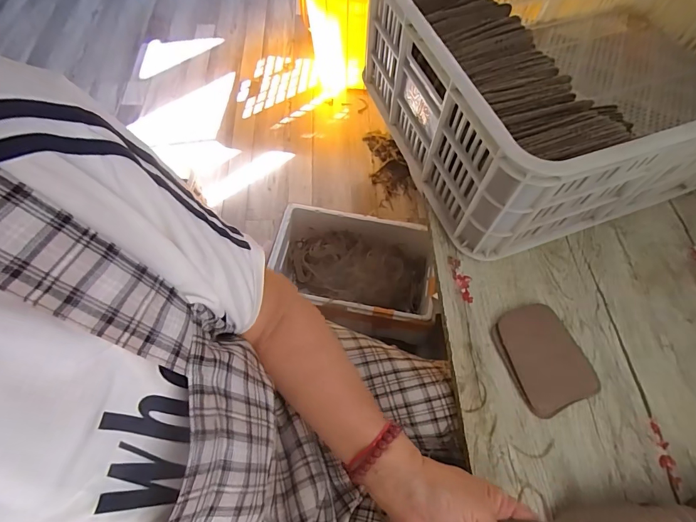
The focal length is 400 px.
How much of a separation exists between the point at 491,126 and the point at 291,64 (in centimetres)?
158.3

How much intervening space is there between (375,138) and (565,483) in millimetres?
1256

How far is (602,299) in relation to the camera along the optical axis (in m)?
0.531

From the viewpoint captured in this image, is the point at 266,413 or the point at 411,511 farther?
the point at 411,511

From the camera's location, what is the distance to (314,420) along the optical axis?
35.8 centimetres

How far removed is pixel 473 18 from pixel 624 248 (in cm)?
38.1

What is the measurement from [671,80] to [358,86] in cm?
116.0

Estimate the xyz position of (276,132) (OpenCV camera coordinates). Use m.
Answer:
(-0.270, -0.488, 1.497)

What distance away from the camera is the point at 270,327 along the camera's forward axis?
365mm

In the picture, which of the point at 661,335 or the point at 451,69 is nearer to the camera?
the point at 451,69

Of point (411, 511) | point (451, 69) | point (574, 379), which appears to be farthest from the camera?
point (574, 379)

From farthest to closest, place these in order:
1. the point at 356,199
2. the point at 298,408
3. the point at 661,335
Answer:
the point at 356,199
the point at 661,335
the point at 298,408

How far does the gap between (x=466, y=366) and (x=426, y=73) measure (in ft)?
1.210

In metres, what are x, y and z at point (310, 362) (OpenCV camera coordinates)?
(-0.034, 0.093, 0.362)

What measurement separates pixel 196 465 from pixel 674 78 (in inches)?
38.38

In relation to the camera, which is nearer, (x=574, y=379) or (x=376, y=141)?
(x=574, y=379)

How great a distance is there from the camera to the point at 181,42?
1780mm

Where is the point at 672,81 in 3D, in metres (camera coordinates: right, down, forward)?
(0.605, -0.335, 0.737)

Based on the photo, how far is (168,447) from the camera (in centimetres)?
22.0

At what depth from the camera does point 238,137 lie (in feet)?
4.945

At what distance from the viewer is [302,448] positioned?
373 mm

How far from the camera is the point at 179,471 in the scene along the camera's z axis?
0.221 meters

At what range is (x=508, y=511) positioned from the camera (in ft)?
1.107
